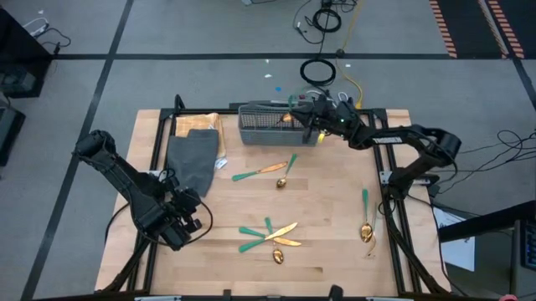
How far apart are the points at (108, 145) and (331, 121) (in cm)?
65.7
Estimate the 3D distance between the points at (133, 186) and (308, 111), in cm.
58.2
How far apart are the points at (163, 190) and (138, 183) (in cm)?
11.4
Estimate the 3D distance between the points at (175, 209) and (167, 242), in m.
0.095
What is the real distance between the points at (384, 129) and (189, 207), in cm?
62.2
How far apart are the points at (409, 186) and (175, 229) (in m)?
0.790
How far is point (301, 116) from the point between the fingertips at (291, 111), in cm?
4.8
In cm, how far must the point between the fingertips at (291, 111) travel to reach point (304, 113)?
4.9
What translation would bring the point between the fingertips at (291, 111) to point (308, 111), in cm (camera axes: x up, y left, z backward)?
-0.4, -5.8, 3.0
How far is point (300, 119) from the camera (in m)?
0.938
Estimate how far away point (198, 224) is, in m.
0.813
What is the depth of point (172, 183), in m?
0.814
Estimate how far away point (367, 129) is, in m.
0.847
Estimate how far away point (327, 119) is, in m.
0.890
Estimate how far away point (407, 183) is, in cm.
87.6
